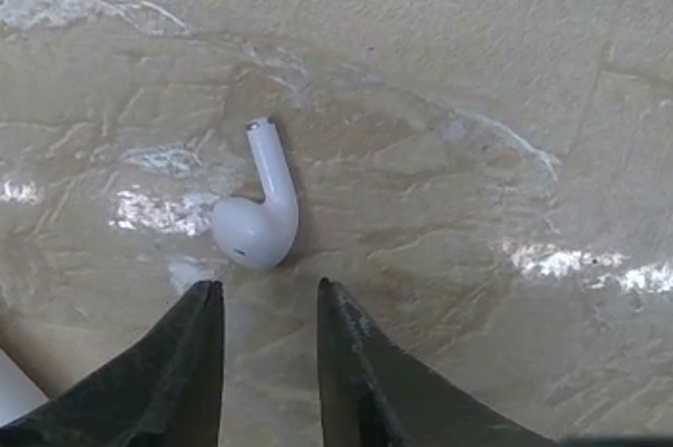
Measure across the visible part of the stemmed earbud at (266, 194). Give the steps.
Physical span ≈ 2.5 cm
Opposite edges: (238, 261), (284, 153)
Span in pixels = √((284 − 238)² + (261 − 153)²) = 117 px
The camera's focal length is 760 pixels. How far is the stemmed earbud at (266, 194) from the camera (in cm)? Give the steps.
Depth = focal length × physical span / span in pixels = 760 × 2.5 / 117 = 16.2 cm
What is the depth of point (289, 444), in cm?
17.9
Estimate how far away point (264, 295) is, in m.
0.172
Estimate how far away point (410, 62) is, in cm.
15.4
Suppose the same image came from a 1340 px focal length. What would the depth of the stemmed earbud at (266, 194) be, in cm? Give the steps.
Depth = focal length × physical span / span in pixels = 1340 × 2.5 / 117 = 28.6 cm
